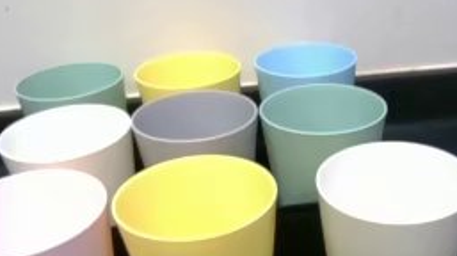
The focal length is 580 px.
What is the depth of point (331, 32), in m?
0.464
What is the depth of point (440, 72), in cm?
48.9
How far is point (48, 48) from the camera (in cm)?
43.5
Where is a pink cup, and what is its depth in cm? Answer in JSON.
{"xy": [22, 235], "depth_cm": 28.0}
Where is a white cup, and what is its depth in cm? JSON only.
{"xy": [397, 187], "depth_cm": 29.5}
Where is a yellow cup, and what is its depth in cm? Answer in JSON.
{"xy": [196, 203], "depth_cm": 29.6}
